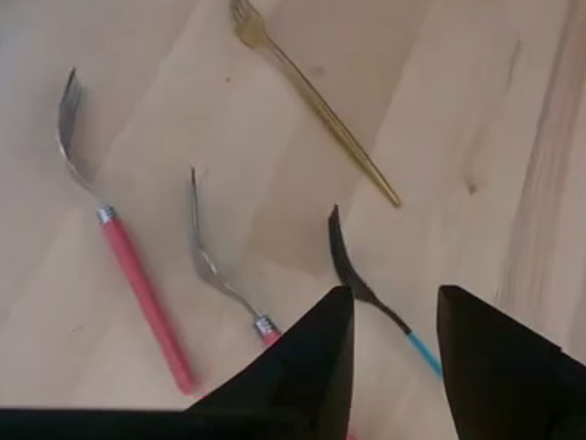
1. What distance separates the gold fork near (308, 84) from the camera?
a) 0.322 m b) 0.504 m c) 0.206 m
a
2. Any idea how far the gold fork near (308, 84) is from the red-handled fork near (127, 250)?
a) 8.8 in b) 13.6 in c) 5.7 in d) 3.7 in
c
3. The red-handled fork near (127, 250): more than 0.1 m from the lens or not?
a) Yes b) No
a
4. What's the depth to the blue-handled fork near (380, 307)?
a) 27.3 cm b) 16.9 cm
a
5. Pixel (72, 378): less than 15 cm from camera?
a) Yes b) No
b
